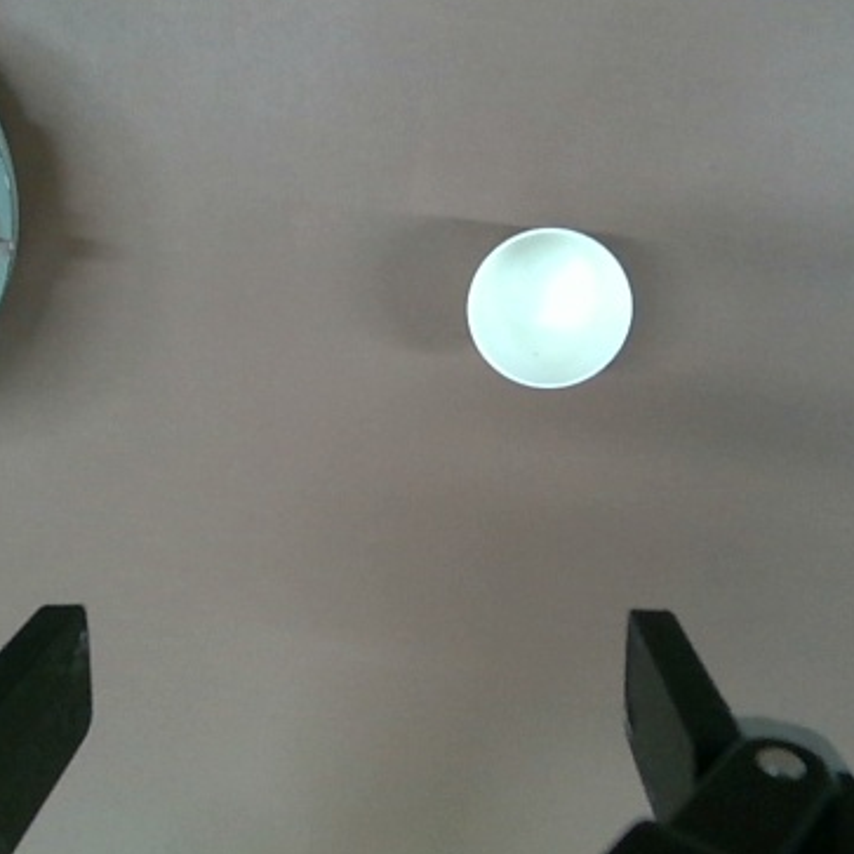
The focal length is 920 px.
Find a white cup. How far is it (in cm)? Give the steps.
Location: (551, 292)
Endpoints: (466, 308), (631, 308)
Apparent size = 631 − 466 = 165 px
Actual size ≈ 8.2 cm
Distance from the camera = focal length × actual size ÷ apparent size = 920 × 8.2 ÷ 165 = 45.7 cm
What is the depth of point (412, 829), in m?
0.59
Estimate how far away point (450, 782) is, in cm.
58.4
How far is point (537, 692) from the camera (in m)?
0.57
